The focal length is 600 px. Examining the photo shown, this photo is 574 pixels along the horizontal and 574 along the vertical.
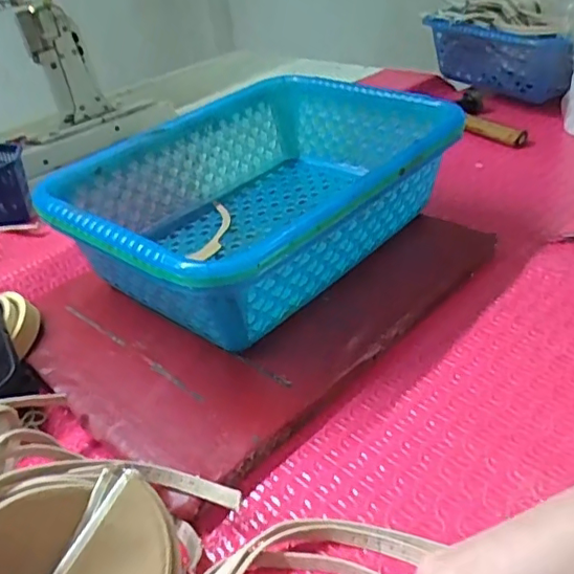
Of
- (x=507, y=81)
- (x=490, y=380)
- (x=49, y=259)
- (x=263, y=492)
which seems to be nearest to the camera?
(x=263, y=492)

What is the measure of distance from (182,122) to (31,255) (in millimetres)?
221

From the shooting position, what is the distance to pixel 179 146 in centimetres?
65.7

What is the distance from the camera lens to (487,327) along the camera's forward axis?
0.518m

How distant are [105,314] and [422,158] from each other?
32.2 cm

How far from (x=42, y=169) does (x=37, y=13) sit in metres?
0.231

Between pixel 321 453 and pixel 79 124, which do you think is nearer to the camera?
pixel 321 453

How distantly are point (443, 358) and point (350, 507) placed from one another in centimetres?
16.1

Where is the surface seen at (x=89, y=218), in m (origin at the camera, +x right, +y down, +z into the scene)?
(-0.159, -0.055, 0.487)

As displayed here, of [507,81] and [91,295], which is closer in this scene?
[91,295]

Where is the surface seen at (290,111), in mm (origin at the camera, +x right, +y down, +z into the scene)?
(5, -217, 747)

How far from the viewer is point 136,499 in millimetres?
350

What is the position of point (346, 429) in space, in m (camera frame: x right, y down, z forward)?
(0.043, 0.105, 0.442)

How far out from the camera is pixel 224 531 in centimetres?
38.3

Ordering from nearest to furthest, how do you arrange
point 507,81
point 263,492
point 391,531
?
point 391,531 → point 263,492 → point 507,81

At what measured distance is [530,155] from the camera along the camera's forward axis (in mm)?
781

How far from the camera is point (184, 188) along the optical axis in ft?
2.201

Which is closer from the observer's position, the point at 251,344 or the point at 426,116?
the point at 251,344

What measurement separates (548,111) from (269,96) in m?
0.434

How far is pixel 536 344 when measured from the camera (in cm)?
49.0

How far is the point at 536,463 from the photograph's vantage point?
0.396 meters

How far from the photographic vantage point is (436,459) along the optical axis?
41.0 centimetres

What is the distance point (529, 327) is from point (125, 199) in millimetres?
405
